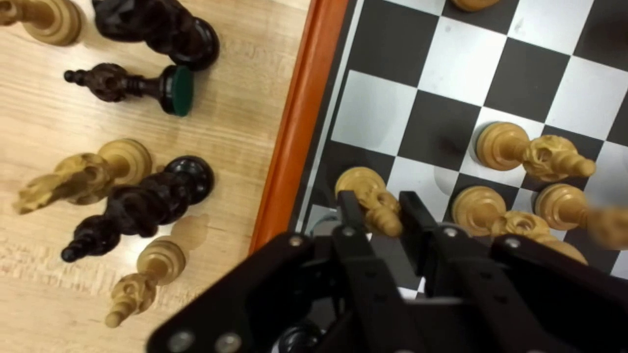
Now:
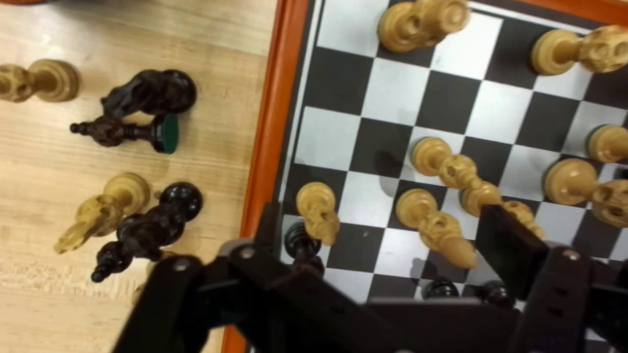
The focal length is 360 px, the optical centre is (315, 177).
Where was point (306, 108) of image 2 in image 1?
[350, 72]
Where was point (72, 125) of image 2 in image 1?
[67, 73]
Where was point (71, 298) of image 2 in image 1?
[44, 289]
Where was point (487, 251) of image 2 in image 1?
on the gripper
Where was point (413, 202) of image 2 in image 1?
[476, 202]
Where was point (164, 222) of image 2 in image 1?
[163, 192]
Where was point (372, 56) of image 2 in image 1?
[437, 14]
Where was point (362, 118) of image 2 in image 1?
[418, 91]
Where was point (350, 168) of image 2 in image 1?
[399, 153]
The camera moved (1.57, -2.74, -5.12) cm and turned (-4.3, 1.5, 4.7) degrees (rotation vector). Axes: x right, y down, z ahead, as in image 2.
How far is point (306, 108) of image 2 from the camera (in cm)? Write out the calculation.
Match in image 1: (350, 72)
Lens distortion: small
Corrected for the turn = (350, 72) rotated by (4.3, -1.5, -4.7) degrees = (331, 40)
Shift in y = 40 - 108 = -68 px
Pixels from centre = 40 - 177 = -137 px
Depth = (focal length · move down - pixels from centre · move ahead) / shift = (360 · (-2.74) - (-137) · (-5.12)) / (-68) = (-986.4 - 701.44) / (-68) = -1687.84 / (-68) = 24.8 cm
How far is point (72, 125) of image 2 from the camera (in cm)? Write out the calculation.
Match in image 1: (67, 73)
Lens distortion: small
Corrected for the turn = (67, 73) rotated by (4.3, -1.5, -4.7) degrees = (38, 63)
Shift in y = 63 - 125 = -62 px
Pixels from centre = 63 - 177 = -114 px
Depth = (focal length · move down - pixels from centre · move ahead) / shift = (360 · (-2.74) - (-114) · (-5.12)) / (-62) = (-986.4 - 583.68) / (-62) = -1570.08 / (-62) = 25.3 cm
